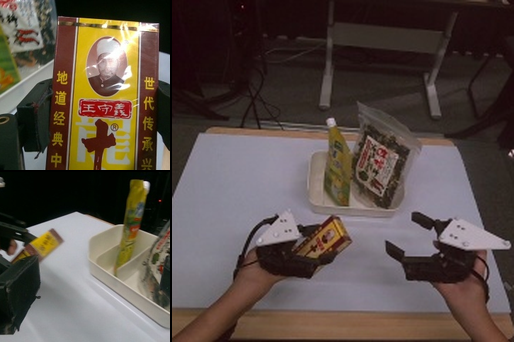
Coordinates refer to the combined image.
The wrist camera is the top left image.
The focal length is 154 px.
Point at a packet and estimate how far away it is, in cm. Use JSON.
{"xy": [101, 102], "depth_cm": 7.4}
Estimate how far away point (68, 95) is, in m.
0.075
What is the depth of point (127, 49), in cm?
7.8
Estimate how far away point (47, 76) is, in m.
0.284
